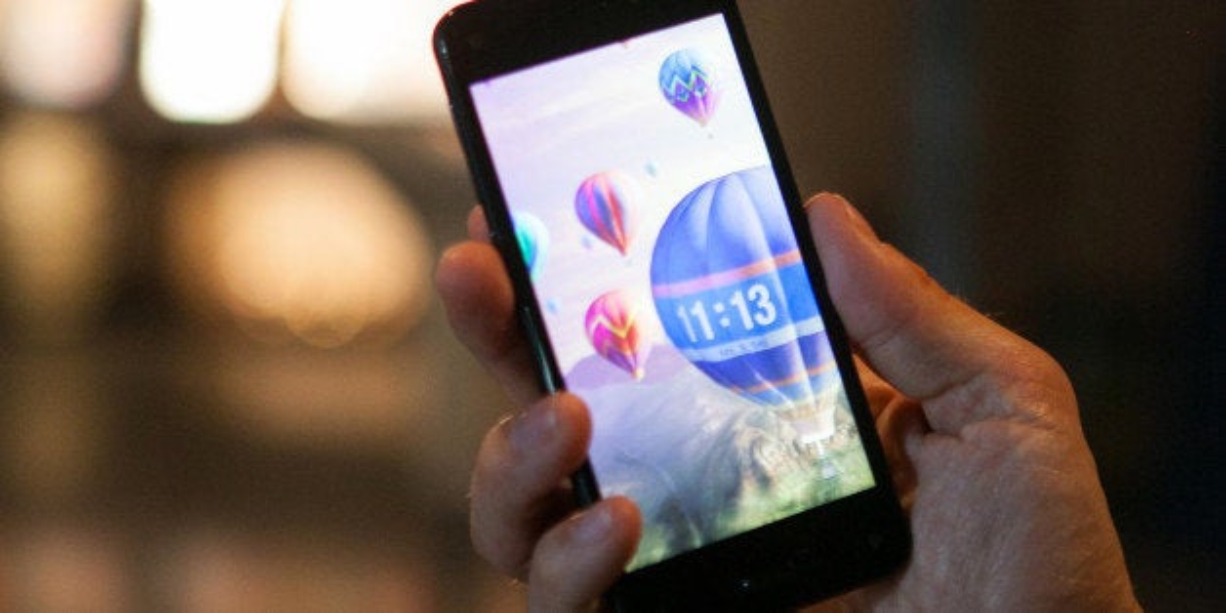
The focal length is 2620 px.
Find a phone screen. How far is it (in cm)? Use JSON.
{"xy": [674, 286], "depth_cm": 52.9}
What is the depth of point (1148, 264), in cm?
73.6
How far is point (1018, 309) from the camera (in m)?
0.722
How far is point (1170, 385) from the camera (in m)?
0.731
